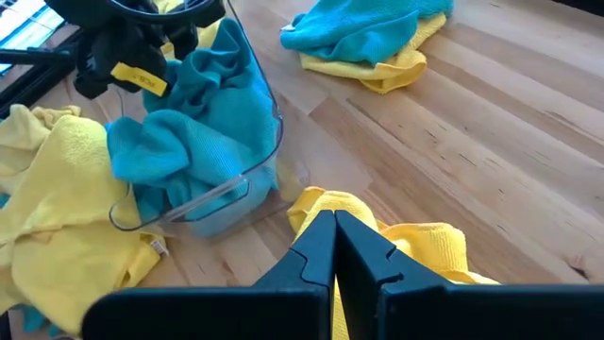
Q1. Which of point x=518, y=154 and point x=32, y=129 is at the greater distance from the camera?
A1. point x=32, y=129

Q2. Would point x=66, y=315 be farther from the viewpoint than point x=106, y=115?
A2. No.

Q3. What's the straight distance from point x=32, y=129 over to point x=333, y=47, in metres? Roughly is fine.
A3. 0.45

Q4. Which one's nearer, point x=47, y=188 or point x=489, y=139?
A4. point x=489, y=139

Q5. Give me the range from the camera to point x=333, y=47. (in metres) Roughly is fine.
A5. 0.37

